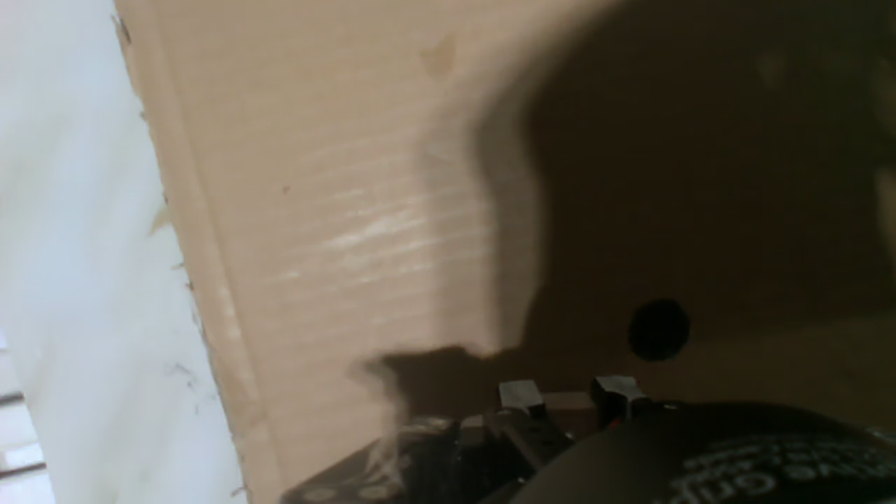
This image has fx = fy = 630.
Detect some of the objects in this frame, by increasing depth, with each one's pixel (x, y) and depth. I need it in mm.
- brown cardboard sheet: [384, 213], 224 mm
- black round disc: [658, 329], 226 mm

